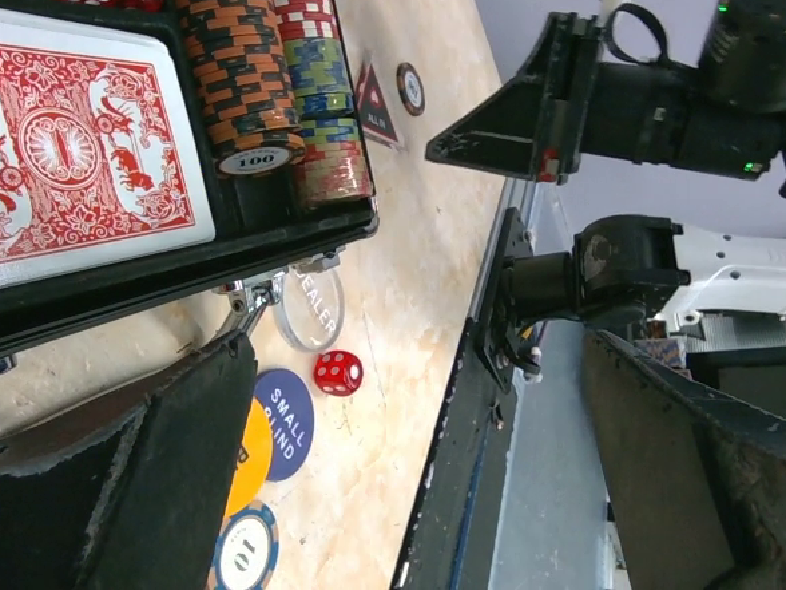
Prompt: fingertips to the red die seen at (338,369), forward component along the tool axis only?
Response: 6.2 centimeters

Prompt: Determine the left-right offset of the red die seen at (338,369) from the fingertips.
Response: Left: 3.8 centimeters

